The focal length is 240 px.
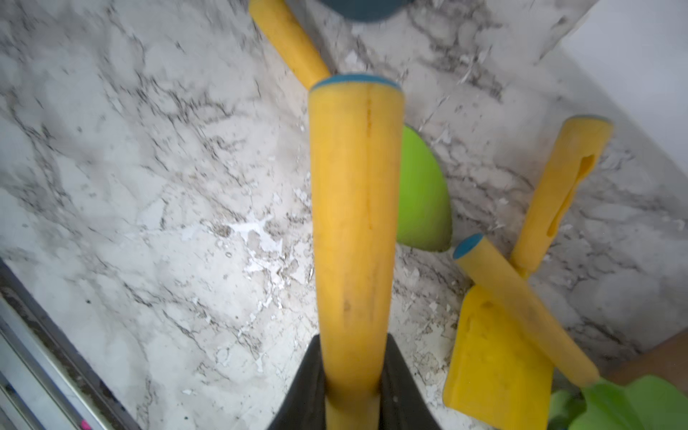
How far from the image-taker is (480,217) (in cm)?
18.5

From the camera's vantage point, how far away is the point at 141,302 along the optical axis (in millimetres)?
199

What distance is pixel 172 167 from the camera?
7.93 inches

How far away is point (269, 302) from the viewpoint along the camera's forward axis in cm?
19.2

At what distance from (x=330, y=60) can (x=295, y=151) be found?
7.5 cm

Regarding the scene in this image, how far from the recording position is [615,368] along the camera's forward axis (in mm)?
175

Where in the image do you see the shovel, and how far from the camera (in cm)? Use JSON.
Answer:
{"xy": [354, 204], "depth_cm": 5.2}

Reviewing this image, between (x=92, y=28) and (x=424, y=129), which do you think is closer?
(x=424, y=129)

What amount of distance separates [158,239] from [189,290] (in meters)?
0.048

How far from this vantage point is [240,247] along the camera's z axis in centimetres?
19.5

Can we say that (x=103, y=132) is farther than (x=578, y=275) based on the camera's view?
Yes

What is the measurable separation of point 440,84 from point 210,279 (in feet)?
0.771

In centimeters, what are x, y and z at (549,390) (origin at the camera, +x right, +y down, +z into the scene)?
(13.2, 10.7, 15.6)

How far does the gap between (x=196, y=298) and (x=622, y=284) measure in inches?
12.85

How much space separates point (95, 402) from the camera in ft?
0.651

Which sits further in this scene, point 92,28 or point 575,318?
point 92,28

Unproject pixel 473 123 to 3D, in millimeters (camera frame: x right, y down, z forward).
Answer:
(100, -65, 187)

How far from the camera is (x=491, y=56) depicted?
0.188 meters
